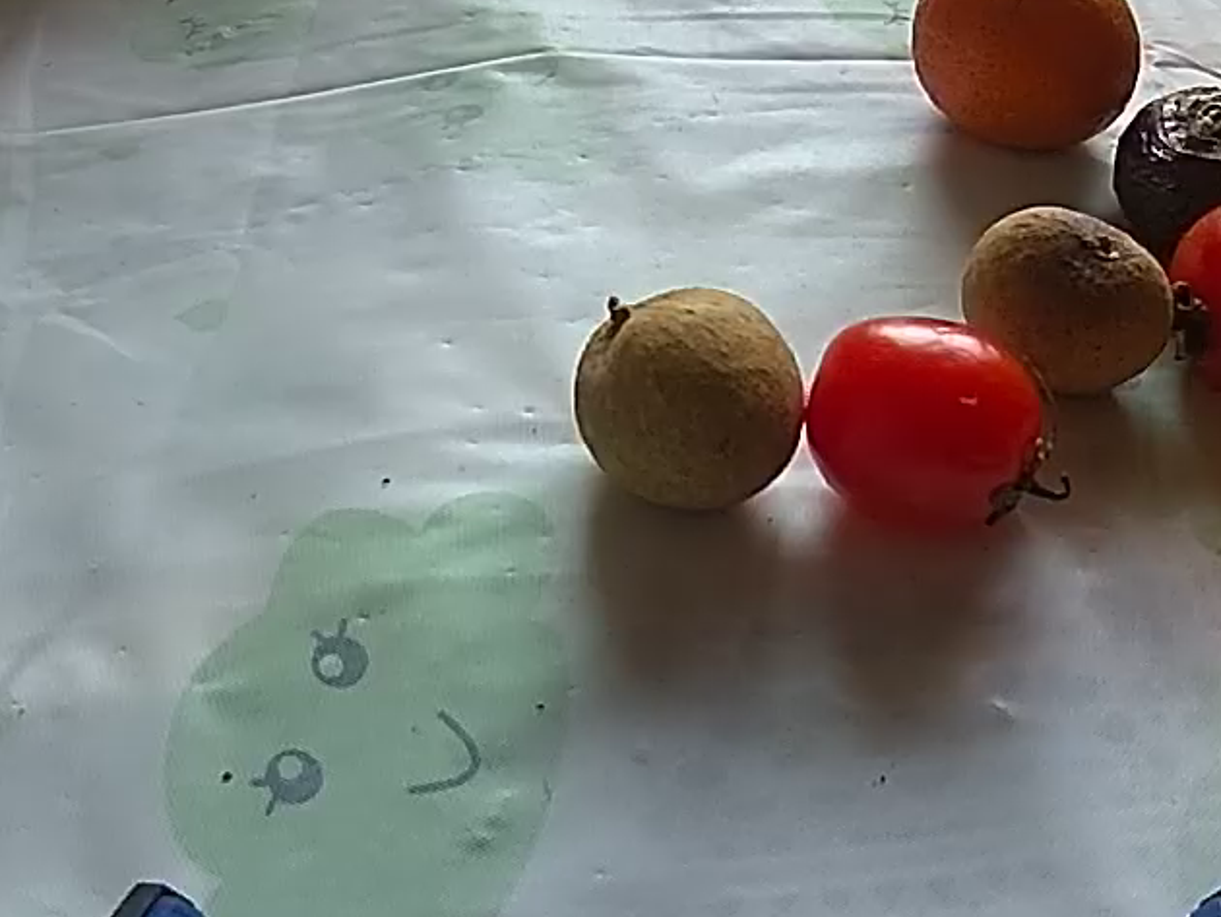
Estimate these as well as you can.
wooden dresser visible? nope
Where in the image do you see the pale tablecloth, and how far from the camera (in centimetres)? column 119, row 384, 15.9 centimeters
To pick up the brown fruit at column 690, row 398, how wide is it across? 2.6 centimeters
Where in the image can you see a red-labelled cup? I can't see the red-labelled cup here.
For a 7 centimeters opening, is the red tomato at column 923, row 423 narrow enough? yep
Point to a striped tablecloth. I can't see the striped tablecloth here.
